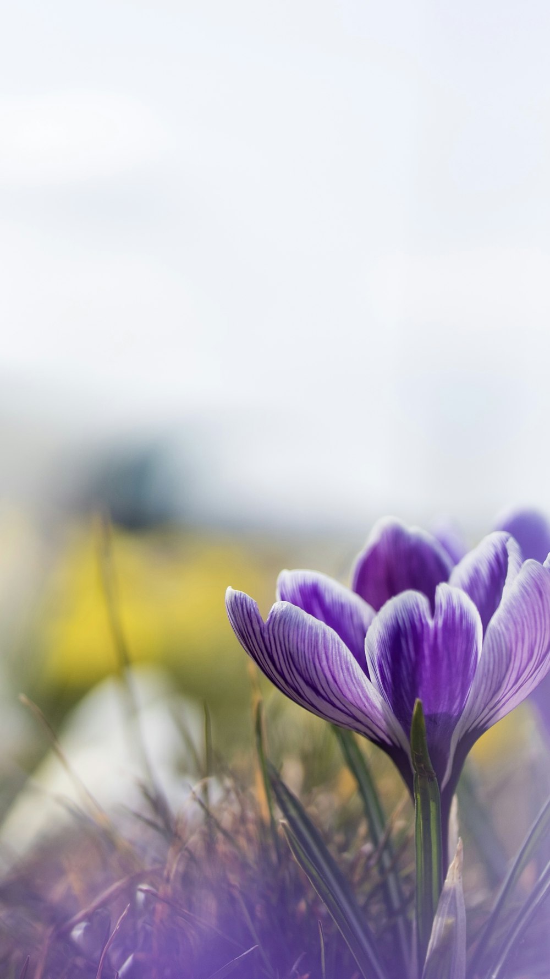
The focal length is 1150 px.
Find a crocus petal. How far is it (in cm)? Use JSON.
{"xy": [425, 661], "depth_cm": 22.3}
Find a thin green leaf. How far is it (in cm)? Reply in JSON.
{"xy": [425, 831], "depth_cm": 22.5}
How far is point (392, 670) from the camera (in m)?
0.223
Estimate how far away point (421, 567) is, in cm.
27.8
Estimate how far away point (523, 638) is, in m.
0.217
